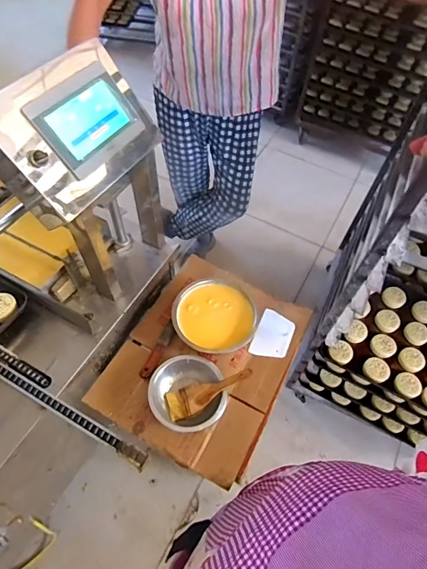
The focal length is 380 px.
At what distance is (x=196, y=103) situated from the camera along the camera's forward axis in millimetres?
1140

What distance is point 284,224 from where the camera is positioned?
6.603 feet

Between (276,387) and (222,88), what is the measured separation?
84.5 cm

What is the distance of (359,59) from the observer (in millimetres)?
2052

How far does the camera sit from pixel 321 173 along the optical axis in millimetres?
2144

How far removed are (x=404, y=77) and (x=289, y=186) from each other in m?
0.83

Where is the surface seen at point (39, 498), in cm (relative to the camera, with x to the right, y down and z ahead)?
(-49.3, 60.7, 107.7)

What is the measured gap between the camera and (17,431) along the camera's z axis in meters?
0.87

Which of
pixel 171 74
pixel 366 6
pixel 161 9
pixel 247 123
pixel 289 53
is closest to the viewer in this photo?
pixel 161 9

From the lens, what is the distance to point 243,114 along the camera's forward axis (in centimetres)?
115.9

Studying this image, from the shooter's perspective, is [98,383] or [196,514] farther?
[196,514]

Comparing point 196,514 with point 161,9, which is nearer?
point 161,9

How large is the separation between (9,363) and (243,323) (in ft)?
1.91

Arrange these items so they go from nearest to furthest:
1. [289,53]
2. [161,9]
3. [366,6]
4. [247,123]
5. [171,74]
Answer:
[161,9]
[171,74]
[247,123]
[366,6]
[289,53]

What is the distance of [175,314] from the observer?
39.79 inches

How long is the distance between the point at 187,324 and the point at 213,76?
0.69 m

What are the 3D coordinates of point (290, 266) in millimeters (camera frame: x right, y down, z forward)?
(368, -86, 1819)

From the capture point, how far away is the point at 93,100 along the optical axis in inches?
28.78

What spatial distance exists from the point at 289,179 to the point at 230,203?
2.641 ft

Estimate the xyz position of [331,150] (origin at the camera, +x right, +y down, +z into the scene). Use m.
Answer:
(0.747, -0.855, 2.410)

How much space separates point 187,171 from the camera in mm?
1411

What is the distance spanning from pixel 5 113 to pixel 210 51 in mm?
598

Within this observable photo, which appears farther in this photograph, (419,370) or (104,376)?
(419,370)
